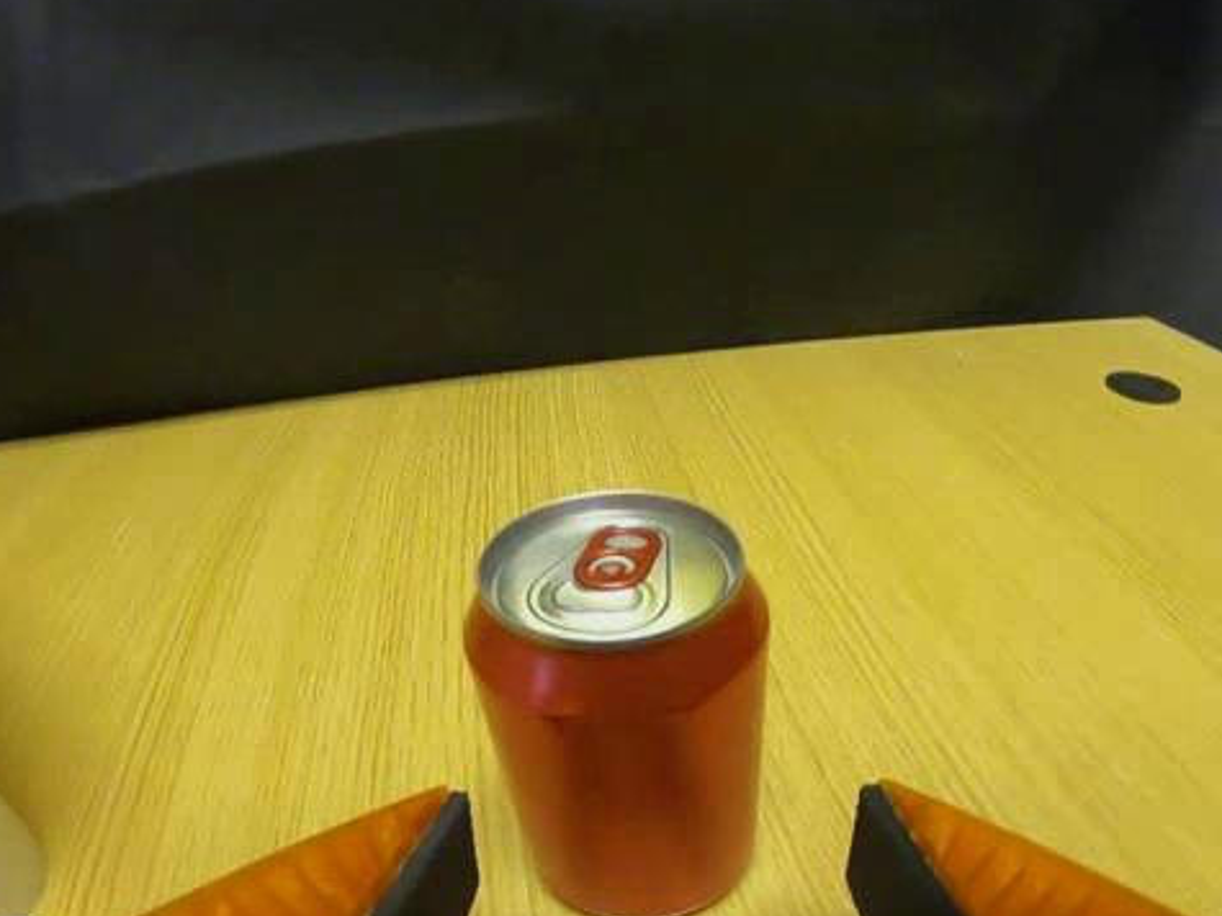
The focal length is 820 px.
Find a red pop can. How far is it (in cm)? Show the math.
Location: (623, 605)
Endpoints: (482, 706), (760, 706)
Span in pixels = 760 - 482 = 278 px
Real span ≈ 5.6 cm
Depth = focal length × real span / span in pixels = 820 × 5.6 / 278 = 16.5 cm
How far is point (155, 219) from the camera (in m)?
0.376
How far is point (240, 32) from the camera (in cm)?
33.7
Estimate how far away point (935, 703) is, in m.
0.254
